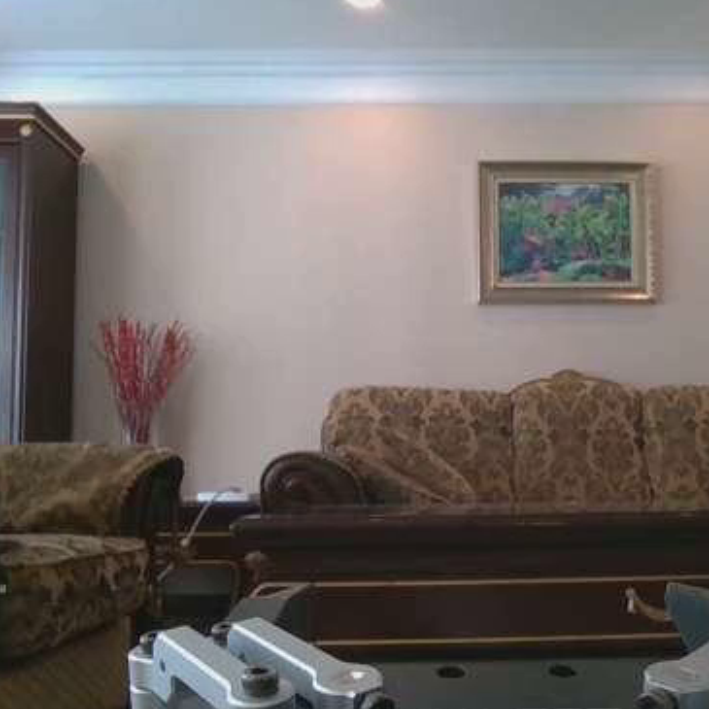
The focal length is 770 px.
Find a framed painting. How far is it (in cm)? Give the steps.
Pixel: (566, 224)
Opposite edges: (480, 232), (653, 232)
Size in pixels = 653 - 480 = 173 px
Real size ≈ 76.9 cm
Depth = focal length * real size / size in pixels = 770 * 76.9 / 173 = 342.3 cm
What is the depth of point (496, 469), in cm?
298.7
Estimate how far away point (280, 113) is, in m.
3.417
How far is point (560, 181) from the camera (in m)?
3.408
